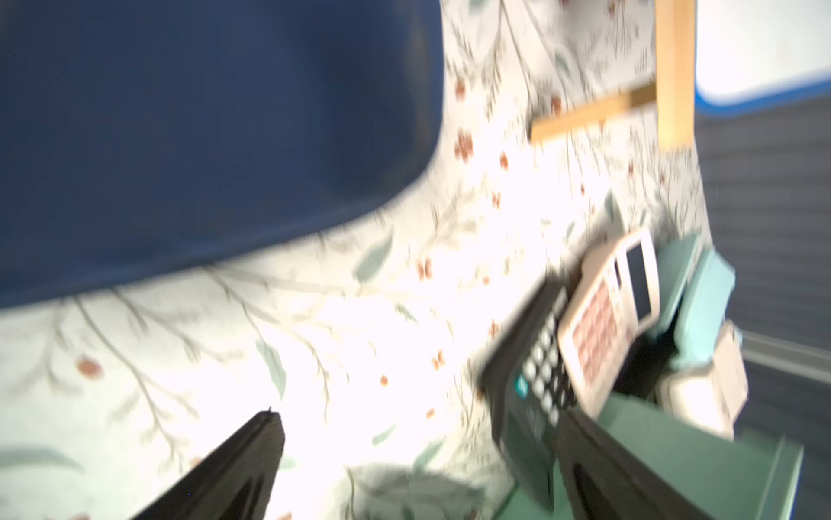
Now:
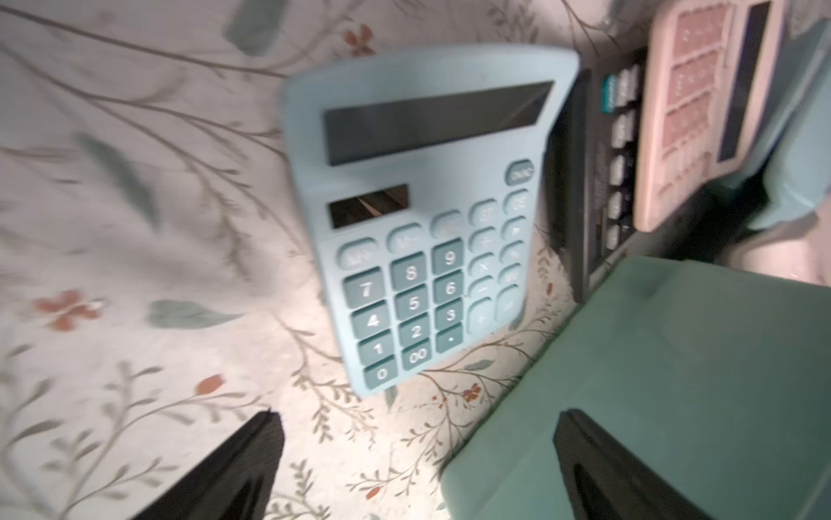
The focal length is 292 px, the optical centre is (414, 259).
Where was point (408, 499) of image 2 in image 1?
out of view
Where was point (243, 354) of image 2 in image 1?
[312, 489]
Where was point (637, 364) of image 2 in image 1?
hidden
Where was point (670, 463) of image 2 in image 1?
out of view
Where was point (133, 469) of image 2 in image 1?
out of view
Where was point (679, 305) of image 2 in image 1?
[631, 437]
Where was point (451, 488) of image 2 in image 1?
out of view
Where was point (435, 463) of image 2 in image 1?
out of view
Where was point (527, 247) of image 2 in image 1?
hidden
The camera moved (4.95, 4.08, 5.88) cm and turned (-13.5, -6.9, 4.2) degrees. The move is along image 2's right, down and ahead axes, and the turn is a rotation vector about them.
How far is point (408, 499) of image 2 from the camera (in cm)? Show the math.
In image 1: out of view, so can't triangulate
Depth by eye ≈ 21.6 cm
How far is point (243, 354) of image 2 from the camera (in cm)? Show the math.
In image 1: (312, 489)
Lens distortion: small, but non-square pixels can throw off triangulation
Depth by eye ≈ 13.2 cm
